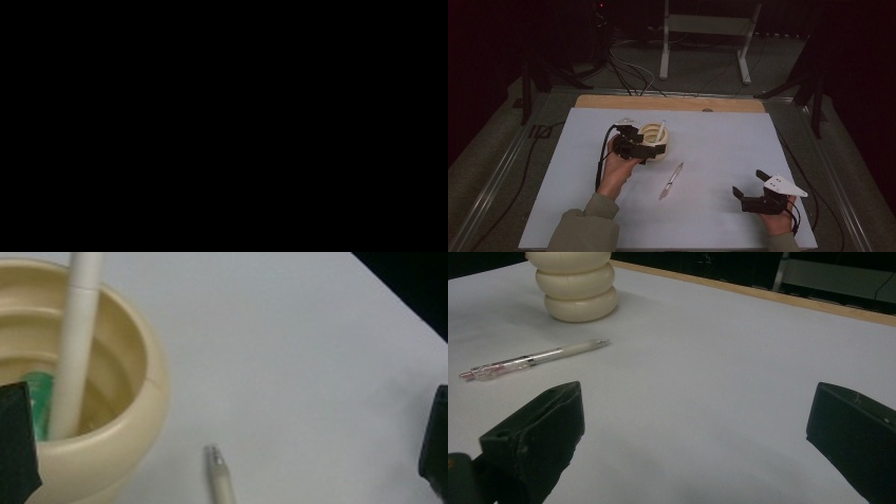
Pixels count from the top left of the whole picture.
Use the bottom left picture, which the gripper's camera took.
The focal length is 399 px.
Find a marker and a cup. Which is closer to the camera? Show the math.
Marker: pixel (77, 320), depth ~ 15.5 cm
Cup: pixel (57, 481), depth ~ 11.9 cm
Comparison: 11.9 < 15.5
Closer: cup
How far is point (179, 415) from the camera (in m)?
0.26
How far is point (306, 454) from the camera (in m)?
0.29
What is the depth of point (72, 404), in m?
0.17
